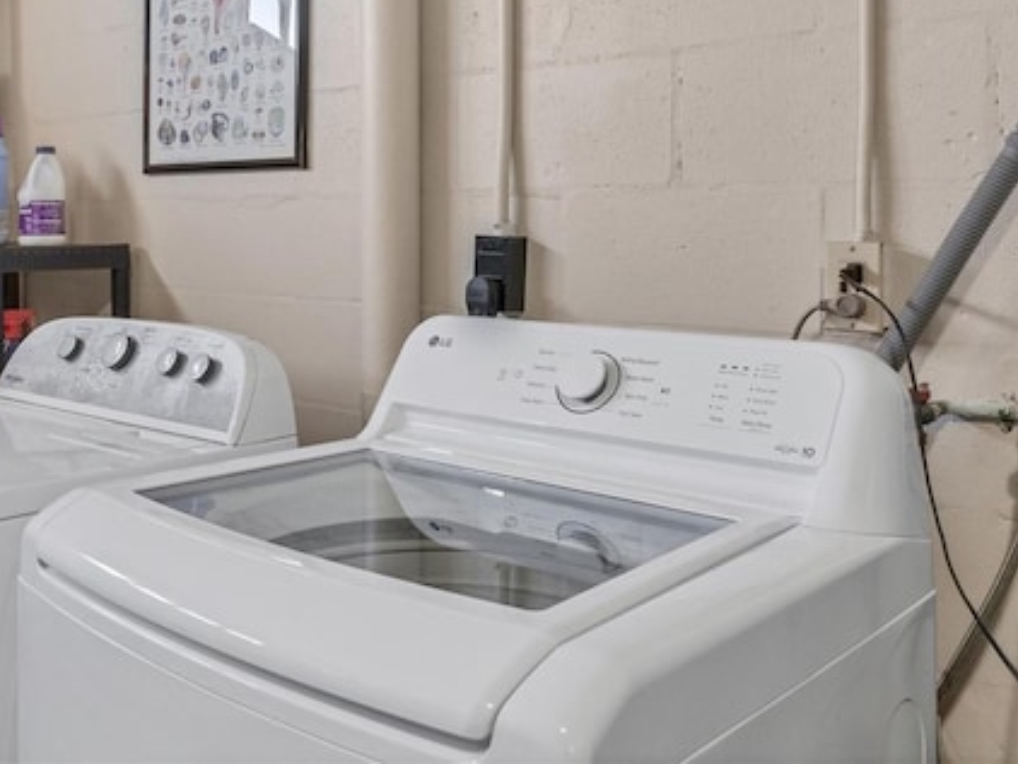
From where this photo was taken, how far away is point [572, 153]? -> 2.05 metres
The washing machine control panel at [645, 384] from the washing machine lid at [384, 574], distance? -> 0.45 metres
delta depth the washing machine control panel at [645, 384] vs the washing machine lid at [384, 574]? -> 0.26 metres
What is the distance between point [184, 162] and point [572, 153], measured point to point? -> 0.80 metres
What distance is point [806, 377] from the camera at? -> 1.58 metres
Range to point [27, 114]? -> 2.95 metres
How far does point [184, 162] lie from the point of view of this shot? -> 2.55 metres
